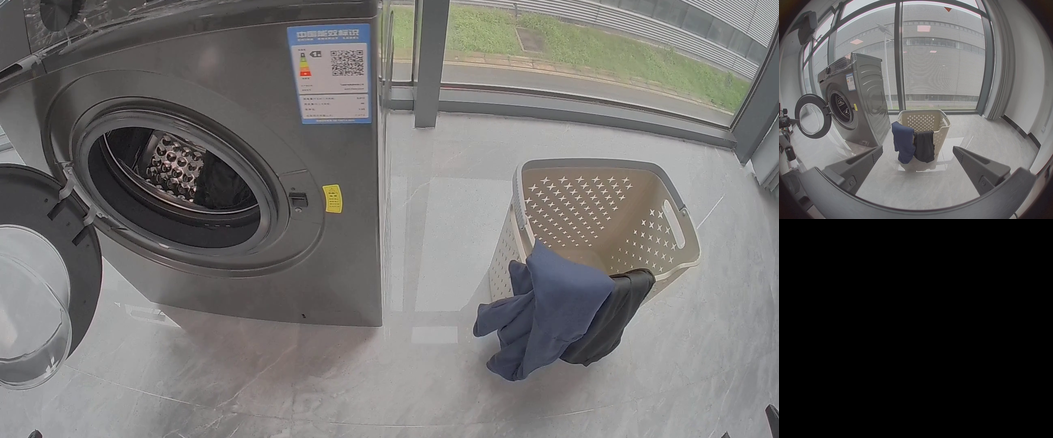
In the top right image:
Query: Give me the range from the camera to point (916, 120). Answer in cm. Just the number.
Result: 70.3
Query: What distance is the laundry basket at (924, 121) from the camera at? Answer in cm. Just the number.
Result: 70.8
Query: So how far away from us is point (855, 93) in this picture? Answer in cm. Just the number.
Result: 38.9
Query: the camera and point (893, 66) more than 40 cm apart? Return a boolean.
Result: true
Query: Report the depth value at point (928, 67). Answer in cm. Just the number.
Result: 100.7
